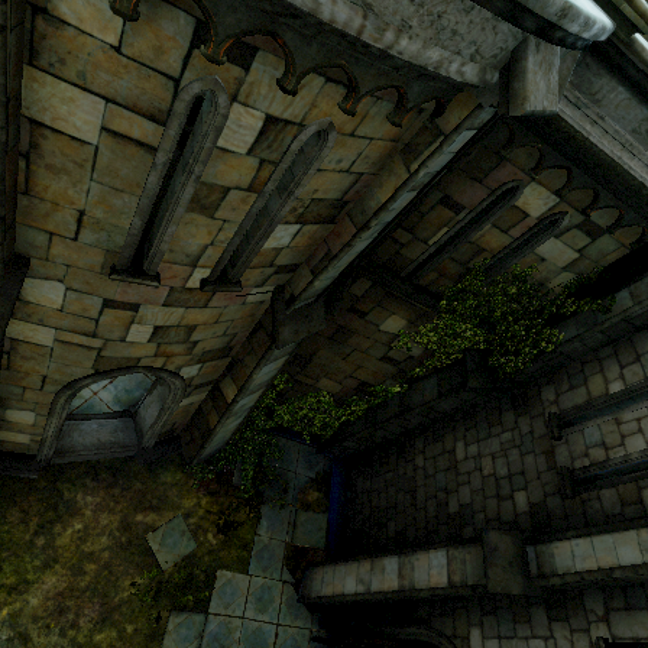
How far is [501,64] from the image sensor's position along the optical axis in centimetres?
381

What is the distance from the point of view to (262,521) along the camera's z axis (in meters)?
10.8

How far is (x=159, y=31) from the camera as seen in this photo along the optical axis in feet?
10.0

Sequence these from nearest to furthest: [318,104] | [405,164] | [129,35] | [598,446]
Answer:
[129,35]
[318,104]
[405,164]
[598,446]

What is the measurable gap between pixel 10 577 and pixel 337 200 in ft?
28.4

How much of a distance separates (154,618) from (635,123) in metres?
11.3

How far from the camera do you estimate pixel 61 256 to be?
16.1ft

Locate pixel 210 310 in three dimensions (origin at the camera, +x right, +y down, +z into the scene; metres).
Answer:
(-1.54, -0.19, 6.30)

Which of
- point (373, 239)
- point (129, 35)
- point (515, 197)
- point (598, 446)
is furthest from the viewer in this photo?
point (598, 446)

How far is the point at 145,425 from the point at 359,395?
15.7 feet

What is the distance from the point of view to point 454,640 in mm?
7825

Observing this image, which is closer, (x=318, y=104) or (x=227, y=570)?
(x=318, y=104)

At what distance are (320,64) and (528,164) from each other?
4081mm

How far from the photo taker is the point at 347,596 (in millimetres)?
9170

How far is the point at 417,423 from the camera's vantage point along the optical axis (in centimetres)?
1047

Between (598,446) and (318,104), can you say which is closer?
(318,104)

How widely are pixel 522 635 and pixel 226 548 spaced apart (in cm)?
603

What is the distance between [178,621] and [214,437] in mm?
3513

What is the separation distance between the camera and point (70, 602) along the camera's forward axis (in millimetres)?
8573

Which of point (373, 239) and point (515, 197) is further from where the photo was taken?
point (515, 197)

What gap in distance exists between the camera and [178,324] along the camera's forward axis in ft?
20.8

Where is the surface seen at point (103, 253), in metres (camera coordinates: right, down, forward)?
(-2.32, -0.74, 4.89)

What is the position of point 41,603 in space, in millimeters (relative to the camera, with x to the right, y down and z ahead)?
(-4979, 4924, 8335)
